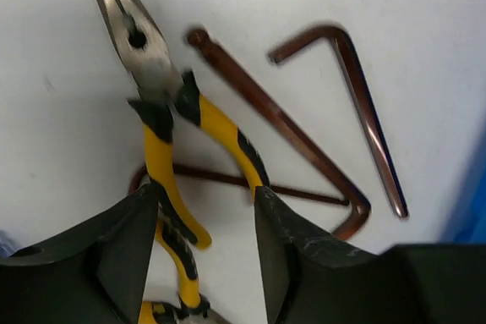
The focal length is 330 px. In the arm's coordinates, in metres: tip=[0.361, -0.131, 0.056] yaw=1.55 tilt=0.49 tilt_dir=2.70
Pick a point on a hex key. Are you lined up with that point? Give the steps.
Hex key: at (336, 35)
Spot straight below the gripper: (191, 152)
Offset right in the image: about 0.076 m
Offset up in the image: about 0.063 m
Image right, in the arm's axes = (cos(yaw), sin(yaw)) = (cos(1.55), sin(1.55)) = (0.021, 1.000)
Image up, in the arm's axes = (-sin(yaw), cos(yaw)) = (-1.000, 0.021)
Move = offset right * image right + offset up * image up = 0.076 * (0.021, 1.000) + 0.063 * (-1.000, 0.021) = (-0.061, 0.077) m
New position = tip + move = (0.361, -0.131) + (-0.061, 0.077) = (0.300, -0.054) m
Length of the move = sqrt((-0.061)^2 + 0.077^2) = 0.098 m
Lined up (within 0.02 m)? 0.098 >= 0.02, so no
